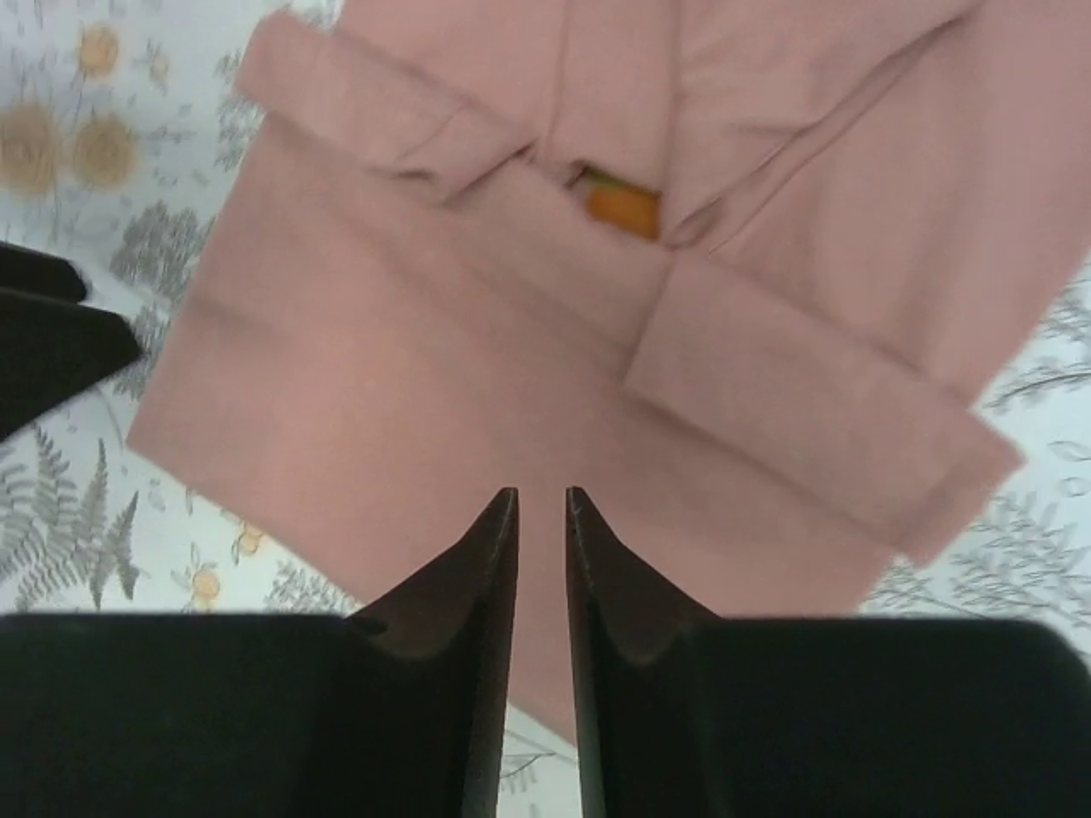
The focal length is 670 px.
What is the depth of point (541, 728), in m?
0.253
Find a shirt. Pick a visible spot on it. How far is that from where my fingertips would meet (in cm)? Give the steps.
Where the fingertips would meet: at (539, 502), depth ≈ 14.9 cm
Shirt: at (513, 358), depth ≈ 23.2 cm
Forward = object depth - fingertip depth = 23.2 - 14.9 = 8.3 cm
Right of the fingertips ≈ -1.0 cm
Down from the fingertips ≈ -3.9 cm
Total distance = sqrt(forward^2 + right^2 + down^2) = sqrt(8.3^2 + (-1.0)^2 + (-3.9)^2) = 9.2 cm
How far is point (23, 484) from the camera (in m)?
0.299
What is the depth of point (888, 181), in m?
0.207
